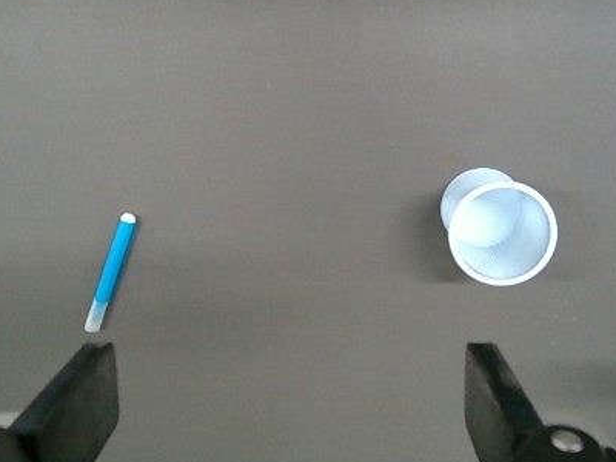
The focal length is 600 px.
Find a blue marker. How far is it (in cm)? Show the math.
Position in the image: (127, 222)
Opposite edges: (91, 331), (130, 212)
Apparent span = sqrt((130 - 91)^2 + (331 - 212)^2) = 125 px
Physical span ≈ 13.8 cm
Depth = focal length * physical span / apparent span = 600 * 13.8 / 125 = 66.2 cm
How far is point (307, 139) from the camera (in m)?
0.596
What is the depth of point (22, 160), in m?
0.615
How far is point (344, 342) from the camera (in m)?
0.621
